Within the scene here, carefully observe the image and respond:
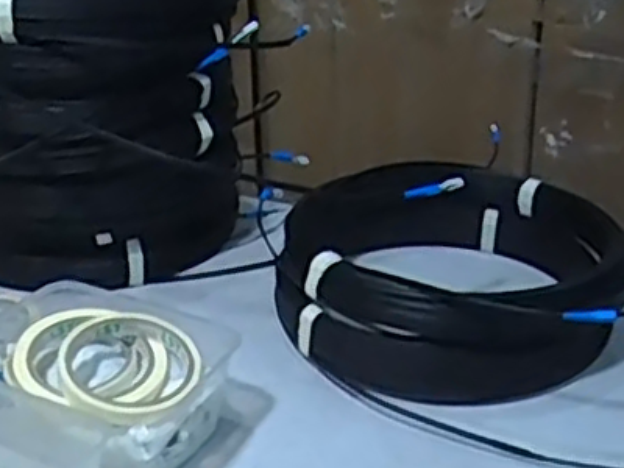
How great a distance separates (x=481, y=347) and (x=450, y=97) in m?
0.864

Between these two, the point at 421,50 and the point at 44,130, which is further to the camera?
the point at 421,50

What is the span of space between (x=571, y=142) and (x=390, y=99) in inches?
11.93

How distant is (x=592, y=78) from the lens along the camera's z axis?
4.412 ft

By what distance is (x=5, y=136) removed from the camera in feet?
2.512

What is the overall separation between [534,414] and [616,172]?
2.716ft

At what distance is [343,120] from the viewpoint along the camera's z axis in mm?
1590

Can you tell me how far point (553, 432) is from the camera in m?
0.636

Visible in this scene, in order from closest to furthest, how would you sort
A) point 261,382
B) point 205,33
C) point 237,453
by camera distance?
point 237,453 → point 261,382 → point 205,33

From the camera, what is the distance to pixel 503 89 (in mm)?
1426

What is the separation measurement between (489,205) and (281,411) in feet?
1.051

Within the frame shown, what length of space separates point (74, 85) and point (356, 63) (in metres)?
0.851

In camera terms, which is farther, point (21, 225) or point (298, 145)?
point (298, 145)

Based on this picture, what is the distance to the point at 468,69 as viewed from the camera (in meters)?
1.437

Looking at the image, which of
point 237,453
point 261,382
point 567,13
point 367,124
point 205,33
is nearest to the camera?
point 237,453

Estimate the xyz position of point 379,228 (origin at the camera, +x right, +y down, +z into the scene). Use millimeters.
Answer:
(66, -5, 913)

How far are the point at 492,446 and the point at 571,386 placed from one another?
10.2cm

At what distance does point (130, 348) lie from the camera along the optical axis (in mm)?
667

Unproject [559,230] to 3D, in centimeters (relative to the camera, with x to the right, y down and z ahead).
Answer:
(21.8, -0.3, 81.7)

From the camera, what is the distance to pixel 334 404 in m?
0.686

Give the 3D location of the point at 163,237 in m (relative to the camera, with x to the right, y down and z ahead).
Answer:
(-0.140, 0.004, 0.890)

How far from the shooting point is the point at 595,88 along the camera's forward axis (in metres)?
1.355

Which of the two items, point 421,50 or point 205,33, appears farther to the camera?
point 421,50
